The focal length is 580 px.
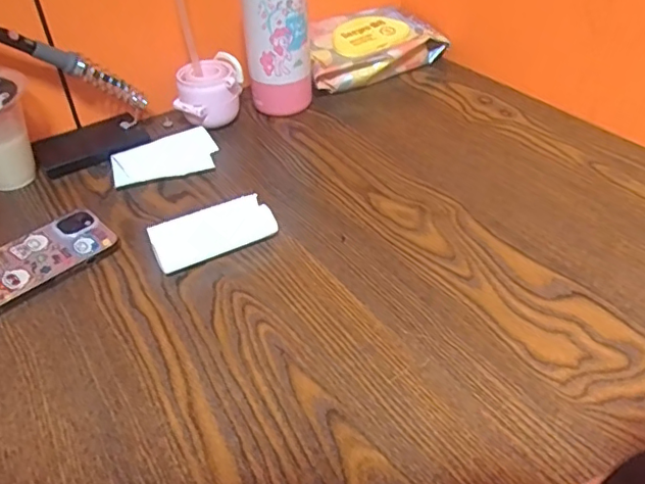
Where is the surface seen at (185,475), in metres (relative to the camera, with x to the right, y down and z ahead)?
(-0.084, 0.143, 0.353)

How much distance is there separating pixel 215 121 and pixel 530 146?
0.335 metres

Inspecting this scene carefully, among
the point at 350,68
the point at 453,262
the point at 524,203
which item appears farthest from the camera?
the point at 350,68

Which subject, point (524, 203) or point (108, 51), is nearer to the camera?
point (524, 203)

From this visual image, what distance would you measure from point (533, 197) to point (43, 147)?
48.8cm

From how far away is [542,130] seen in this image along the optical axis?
0.630 metres

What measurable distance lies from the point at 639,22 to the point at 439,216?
0.894 ft

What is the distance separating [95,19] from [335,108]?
0.275 meters

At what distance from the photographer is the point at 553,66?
65.8 centimetres

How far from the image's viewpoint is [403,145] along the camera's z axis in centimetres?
61.6

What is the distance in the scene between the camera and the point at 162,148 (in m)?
0.598

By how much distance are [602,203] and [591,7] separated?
0.709ft

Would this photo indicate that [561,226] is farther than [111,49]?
No

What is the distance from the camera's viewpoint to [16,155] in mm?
564

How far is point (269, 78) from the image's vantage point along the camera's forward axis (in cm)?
62.3

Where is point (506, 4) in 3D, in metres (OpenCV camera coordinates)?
(0.216, -0.279, 0.683)

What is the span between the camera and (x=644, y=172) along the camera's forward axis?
1.871 ft

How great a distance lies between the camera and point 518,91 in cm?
69.7

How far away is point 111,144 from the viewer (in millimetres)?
616

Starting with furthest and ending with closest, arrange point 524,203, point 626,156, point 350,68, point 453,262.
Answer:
point 350,68, point 626,156, point 524,203, point 453,262

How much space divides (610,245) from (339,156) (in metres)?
0.268

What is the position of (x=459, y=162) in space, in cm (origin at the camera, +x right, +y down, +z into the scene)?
(13.9, -8.0, 58.9)

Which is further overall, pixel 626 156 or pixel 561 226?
pixel 626 156
